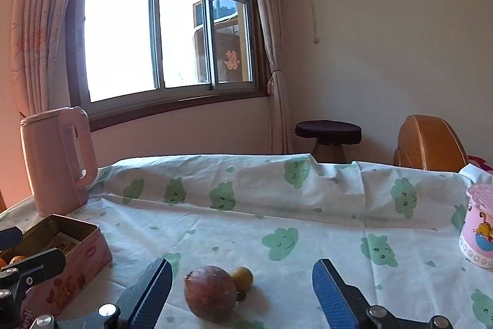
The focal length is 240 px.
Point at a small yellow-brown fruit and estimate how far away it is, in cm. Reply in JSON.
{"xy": [241, 278], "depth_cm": 21.8}
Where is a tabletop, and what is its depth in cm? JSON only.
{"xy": [296, 307], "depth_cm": 20.2}
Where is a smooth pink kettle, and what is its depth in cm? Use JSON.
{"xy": [57, 168], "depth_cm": 37.4}
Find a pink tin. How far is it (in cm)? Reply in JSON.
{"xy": [74, 261], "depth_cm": 21.9}
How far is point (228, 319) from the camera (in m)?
0.196
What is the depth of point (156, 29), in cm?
119.6
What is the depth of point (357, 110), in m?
2.060
